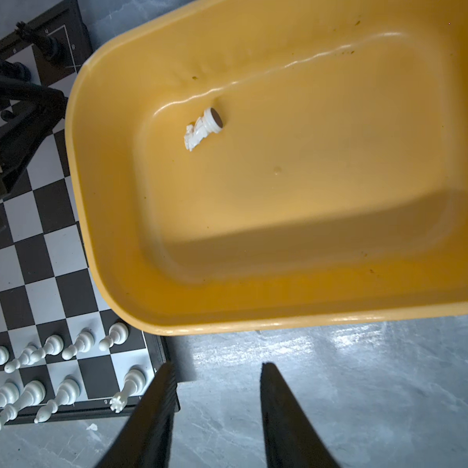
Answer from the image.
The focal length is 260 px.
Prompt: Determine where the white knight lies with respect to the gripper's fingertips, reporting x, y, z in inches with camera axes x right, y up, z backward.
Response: (-0.4, 4.6, -3.8)

